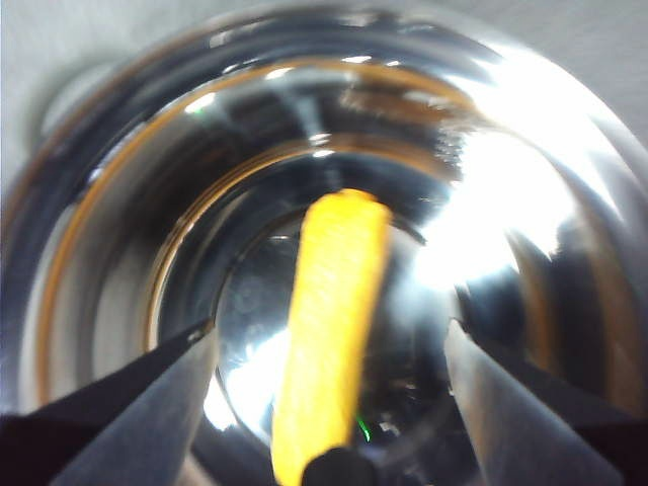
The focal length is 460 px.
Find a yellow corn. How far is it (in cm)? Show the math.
Pixel: (333, 304)
Edges: (309, 463), (353, 189)
Span in pixels = sqrt((353 - 309)**2 + (463 - 189)**2) = 278 px
Real span ~ 11.8 cm
Depth = focal length * real span / span in pixels = 460 * 11.8 / 278 = 19.5 cm
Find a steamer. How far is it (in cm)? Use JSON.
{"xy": [120, 203], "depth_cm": 19.5}
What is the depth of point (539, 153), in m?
0.176
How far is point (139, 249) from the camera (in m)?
0.213
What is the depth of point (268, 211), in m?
0.249
